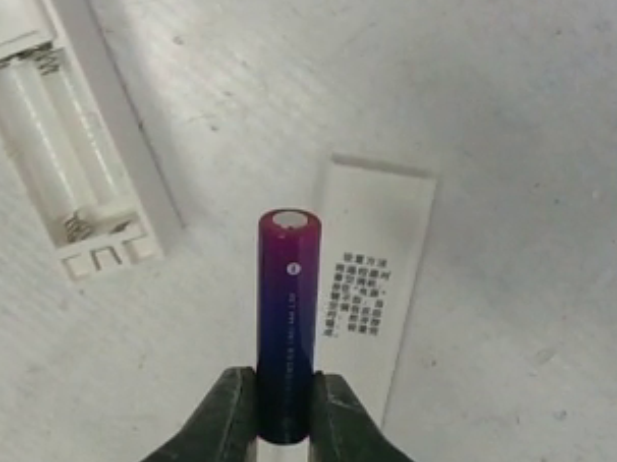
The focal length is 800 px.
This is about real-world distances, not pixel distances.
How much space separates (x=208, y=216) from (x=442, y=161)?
6.5cm

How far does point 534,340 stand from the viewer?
22.7cm

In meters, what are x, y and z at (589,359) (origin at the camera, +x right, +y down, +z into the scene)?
(0.080, 0.037, 0.227)

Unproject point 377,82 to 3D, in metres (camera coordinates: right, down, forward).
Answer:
(0.017, -0.037, 0.203)

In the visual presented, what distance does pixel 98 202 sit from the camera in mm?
208

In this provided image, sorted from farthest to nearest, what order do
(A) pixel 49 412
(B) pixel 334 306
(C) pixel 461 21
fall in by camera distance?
(A) pixel 49 412 → (B) pixel 334 306 → (C) pixel 461 21

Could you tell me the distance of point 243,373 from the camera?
139 millimetres

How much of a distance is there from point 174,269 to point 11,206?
4.9cm

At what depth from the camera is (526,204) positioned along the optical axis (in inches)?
8.33

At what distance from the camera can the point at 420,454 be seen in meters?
0.246

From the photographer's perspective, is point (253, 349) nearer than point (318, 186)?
No

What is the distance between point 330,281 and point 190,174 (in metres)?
0.048

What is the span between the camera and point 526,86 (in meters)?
0.200

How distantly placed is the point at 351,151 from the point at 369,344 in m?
0.056

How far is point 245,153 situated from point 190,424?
113 millimetres

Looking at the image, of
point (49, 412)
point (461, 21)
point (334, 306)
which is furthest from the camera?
point (49, 412)

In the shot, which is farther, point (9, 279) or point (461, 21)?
point (9, 279)

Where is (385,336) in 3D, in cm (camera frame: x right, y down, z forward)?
(2.2, 3.0, 22.5)

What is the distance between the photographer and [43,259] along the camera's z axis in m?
0.232

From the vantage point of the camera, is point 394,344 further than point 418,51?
Yes

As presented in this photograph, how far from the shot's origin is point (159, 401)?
24.8cm

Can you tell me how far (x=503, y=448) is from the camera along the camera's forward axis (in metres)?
0.242

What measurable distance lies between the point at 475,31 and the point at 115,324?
0.131 m
